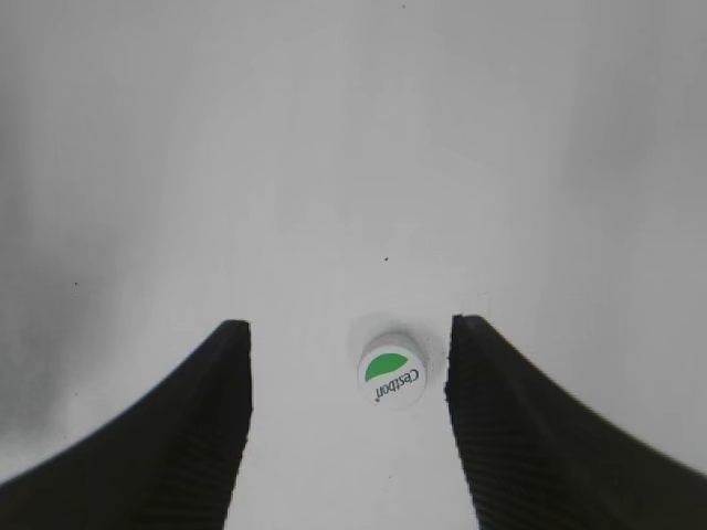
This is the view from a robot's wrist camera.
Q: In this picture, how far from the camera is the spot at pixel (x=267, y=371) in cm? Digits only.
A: 26.3
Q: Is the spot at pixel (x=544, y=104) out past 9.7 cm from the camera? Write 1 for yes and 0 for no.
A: 1
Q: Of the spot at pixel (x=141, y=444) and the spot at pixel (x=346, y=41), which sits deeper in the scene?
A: spot at pixel (x=346, y=41)
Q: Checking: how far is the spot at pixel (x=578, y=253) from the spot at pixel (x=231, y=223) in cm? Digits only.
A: 15.5
